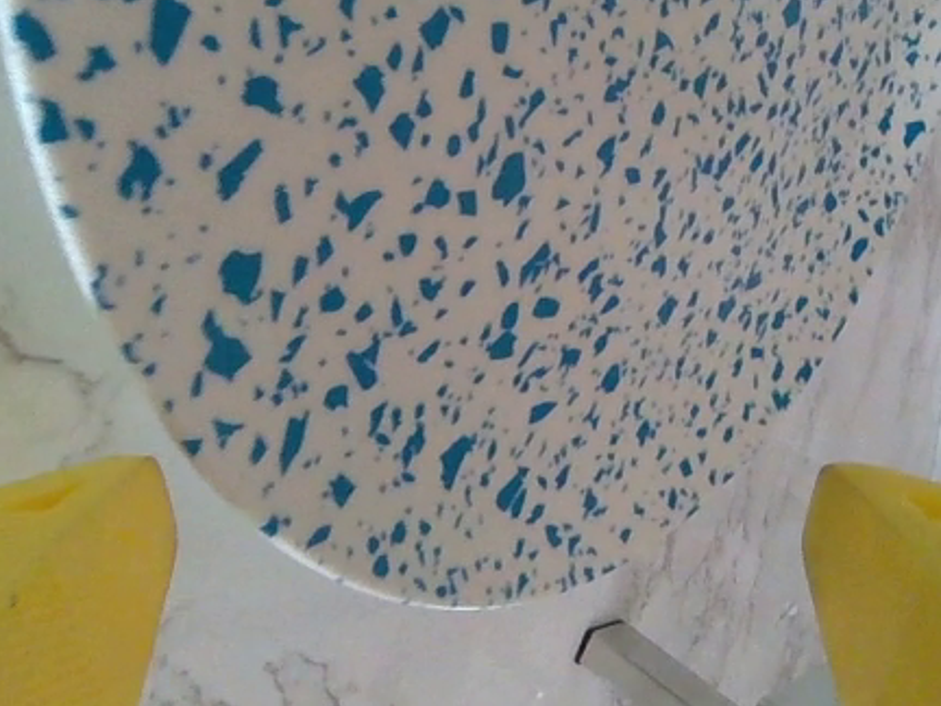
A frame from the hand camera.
Query: Tell me the sideways distance I'd have to cover to line up with the blue-speckled plate at (506, 114). (Unit: centimeters) Answer in a sentence.
Result: It's 0.2 cm to the right.
Query: Relative to the claw's center line in the wrist camera, how far up or down is the blue-speckled plate at (506, 114)? (Unit: centimeters) Tell me briefly.
Result: 2.7 cm up.
Query: The blue-speckled plate at (506, 114): how far in front of the fingers, along the direction the hand points? (Unit: centimeters) Tell me briefly.
Result: Close to 4.9 cm.
